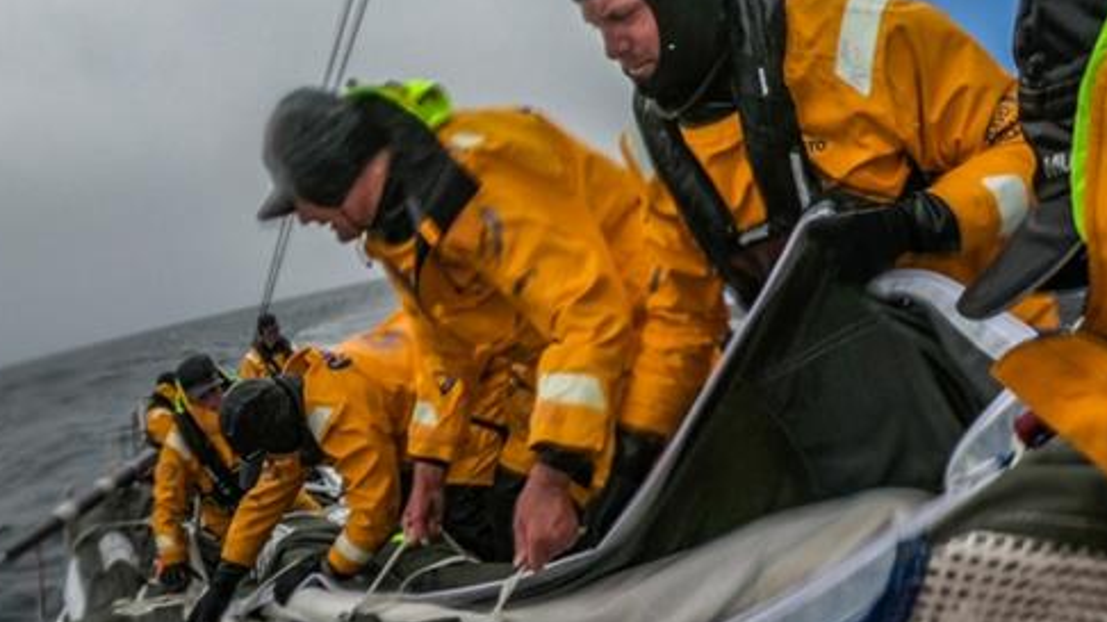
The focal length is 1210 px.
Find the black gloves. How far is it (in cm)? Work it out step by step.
Pixel: (891, 233)
Endpoints: (821, 240), (955, 219)
Size in pixels = √((955 - 821)² + (240 - 219)²) = 136 px
Actual size ≈ 16.3 cm
Distance = focal length · actual size / size in pixels = 1210 · 16.3 / 136 = 145.0 cm
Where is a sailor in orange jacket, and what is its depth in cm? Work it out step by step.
Pixel: (504, 281)
Endpoints: (317, 89), (650, 440)
Size in pixels = √((650 - 317)² + (440 - 89)²) = 484 px
Actual size ≈ 83.2 cm
Distance = focal length · actual size / size in pixels = 1210 · 83.2 / 484 = 208.0 cm
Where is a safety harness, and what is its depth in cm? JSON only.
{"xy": [757, 140], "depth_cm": 169.8}
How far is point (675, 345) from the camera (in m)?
1.896
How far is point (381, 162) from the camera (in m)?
2.140
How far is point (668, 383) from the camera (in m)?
1.881
